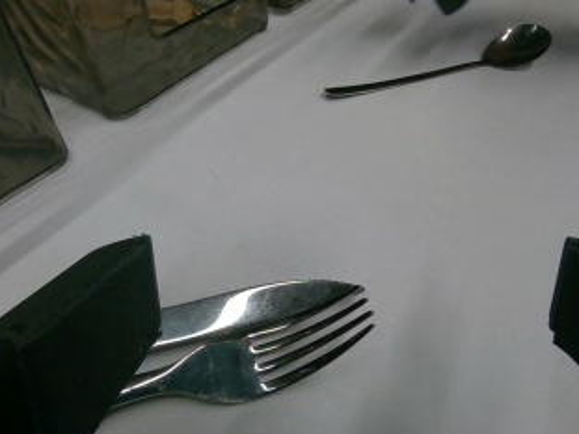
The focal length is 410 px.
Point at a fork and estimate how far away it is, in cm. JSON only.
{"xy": [224, 371], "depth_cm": 13.3}
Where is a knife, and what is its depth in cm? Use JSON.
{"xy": [220, 317], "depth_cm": 14.6}
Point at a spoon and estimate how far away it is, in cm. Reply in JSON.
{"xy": [522, 43], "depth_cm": 28.9}
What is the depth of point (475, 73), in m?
0.28
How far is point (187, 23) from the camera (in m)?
0.23
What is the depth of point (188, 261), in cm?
16.3
